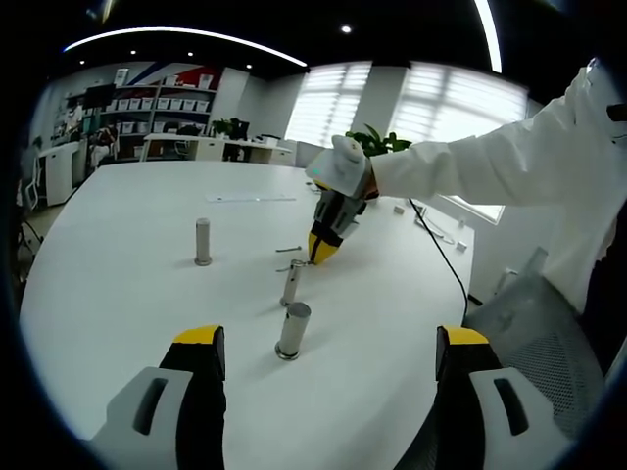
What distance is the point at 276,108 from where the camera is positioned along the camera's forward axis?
4.037 meters

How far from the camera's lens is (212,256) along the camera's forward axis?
282 millimetres

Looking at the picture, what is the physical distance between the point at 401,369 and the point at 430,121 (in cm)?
272.7

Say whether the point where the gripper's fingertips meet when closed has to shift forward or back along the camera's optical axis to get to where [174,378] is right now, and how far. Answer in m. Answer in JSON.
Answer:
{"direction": "back", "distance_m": 0.066}

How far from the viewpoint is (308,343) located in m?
0.205

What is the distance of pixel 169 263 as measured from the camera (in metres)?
0.231

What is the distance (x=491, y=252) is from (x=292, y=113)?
13.893 ft

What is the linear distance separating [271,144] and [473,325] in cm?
389.3

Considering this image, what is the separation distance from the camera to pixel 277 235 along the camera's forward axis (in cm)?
40.6

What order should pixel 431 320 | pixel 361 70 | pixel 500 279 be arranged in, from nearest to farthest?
pixel 431 320
pixel 500 279
pixel 361 70

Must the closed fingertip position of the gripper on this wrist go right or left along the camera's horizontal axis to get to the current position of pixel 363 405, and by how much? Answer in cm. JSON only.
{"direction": "right", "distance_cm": 3.2}

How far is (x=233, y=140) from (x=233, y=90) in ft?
7.920

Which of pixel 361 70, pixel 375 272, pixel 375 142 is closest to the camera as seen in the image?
pixel 375 272

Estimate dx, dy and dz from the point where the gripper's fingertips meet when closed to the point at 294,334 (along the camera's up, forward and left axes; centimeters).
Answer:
(-2.4, 4.9, 3.1)

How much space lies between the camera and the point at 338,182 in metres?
0.259

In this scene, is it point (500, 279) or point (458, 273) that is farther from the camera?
point (500, 279)

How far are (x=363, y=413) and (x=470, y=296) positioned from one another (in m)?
2.490

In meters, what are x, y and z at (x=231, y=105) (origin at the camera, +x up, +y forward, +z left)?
(3.244, 3.871, 2.300)

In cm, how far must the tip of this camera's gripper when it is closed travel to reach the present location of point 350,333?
13.4

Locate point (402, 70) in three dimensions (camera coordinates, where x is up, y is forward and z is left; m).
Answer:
(2.374, 2.063, -1.066)

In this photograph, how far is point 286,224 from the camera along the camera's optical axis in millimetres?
464

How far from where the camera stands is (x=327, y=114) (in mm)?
3151

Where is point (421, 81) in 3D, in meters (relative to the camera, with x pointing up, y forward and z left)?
(2.105, 1.959, -1.271)

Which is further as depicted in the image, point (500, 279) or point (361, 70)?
point (361, 70)

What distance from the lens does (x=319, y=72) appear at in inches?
123.88

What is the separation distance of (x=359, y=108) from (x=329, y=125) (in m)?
0.674

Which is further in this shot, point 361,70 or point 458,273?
point 361,70
